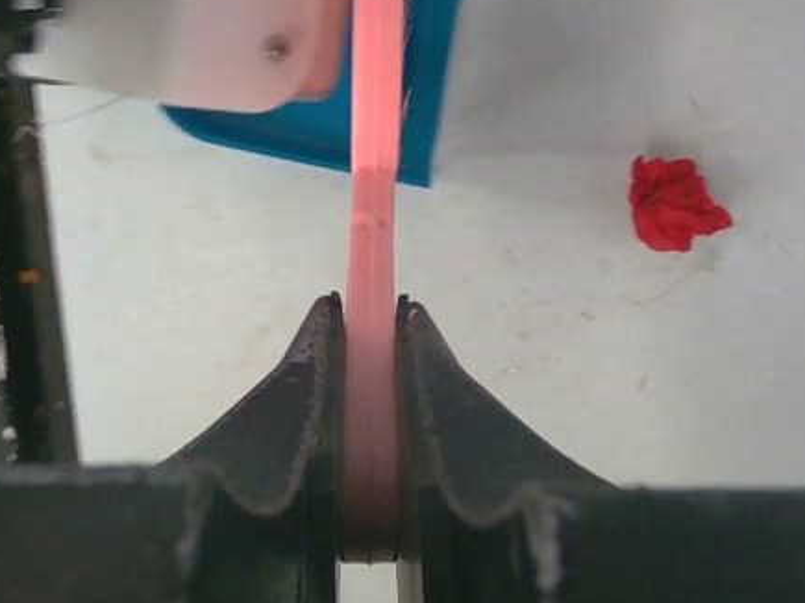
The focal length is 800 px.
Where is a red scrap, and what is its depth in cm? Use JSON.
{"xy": [676, 213], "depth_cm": 29.0}
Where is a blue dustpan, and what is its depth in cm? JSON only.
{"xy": [300, 132], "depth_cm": 31.6}
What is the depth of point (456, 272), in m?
0.33
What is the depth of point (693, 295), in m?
0.32
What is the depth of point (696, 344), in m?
0.33
